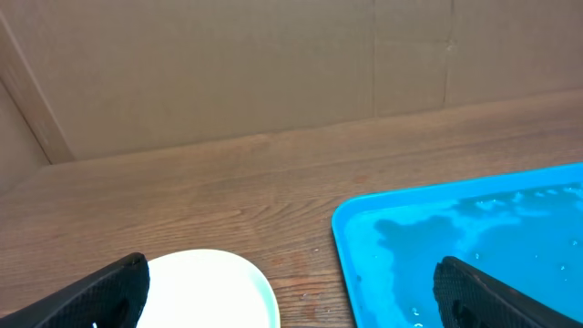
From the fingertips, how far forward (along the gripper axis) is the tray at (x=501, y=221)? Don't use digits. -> nineteen centimetres
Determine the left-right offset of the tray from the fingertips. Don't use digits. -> right: twenty-three centimetres
